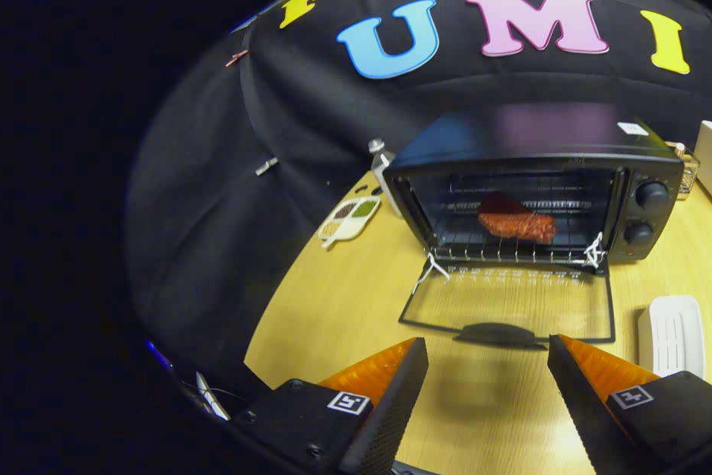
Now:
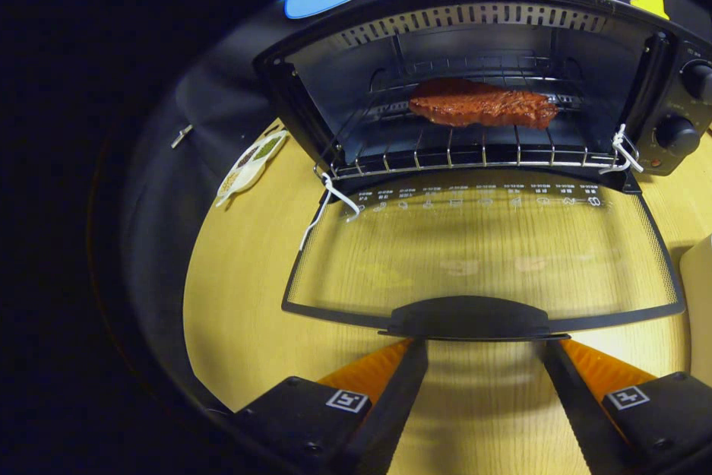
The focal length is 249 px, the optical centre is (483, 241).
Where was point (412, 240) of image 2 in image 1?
[476, 296]
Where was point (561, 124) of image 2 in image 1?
[575, 222]
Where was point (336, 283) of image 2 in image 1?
[426, 314]
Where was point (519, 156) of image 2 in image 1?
[539, 254]
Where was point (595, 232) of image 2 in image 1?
[581, 299]
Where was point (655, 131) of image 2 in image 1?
[622, 234]
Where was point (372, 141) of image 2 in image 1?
[453, 229]
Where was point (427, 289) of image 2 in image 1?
[481, 322]
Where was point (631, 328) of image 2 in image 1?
hidden
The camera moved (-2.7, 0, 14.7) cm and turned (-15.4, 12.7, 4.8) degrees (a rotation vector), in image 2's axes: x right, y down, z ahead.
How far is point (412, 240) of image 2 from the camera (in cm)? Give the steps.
Same point in image 1: (476, 296)
Lens distortion: too large to triangulate
Depth ≈ 18.4 cm
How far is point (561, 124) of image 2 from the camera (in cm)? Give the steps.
Same point in image 1: (575, 222)
Lens distortion: too large to triangulate
Depth ≈ 21.4 cm
